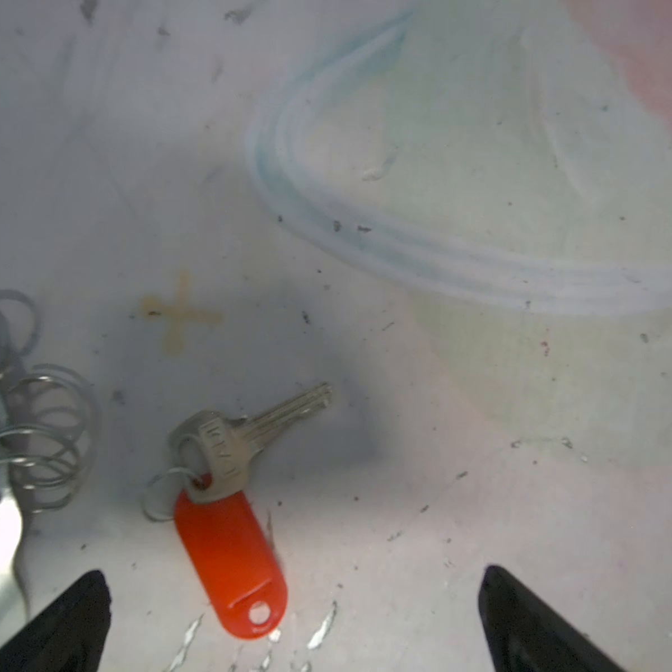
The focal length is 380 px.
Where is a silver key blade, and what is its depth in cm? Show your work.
Position in the image: (262, 428)
Edge pixels: (245, 441), (328, 384)
Span in the image = sqrt((328 - 245)^2 + (441 - 384)^2) = 101 px
Real span: about 3.1 cm
Depth = focal length * real span / span in the image = 380 * 3.1 / 101 = 11.7 cm
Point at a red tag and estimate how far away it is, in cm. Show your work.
Position in the image: (224, 542)
Edge pixels: (207, 504), (268, 632)
Span in the image = sqrt((268 - 207)^2 + (632 - 504)^2) = 142 px
Real span: about 4.2 cm
Depth = focal length * real span / span in the image = 380 * 4.2 / 142 = 11.2 cm
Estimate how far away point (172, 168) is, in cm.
11.3
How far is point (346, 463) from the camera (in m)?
0.12
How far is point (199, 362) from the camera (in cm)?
11.6
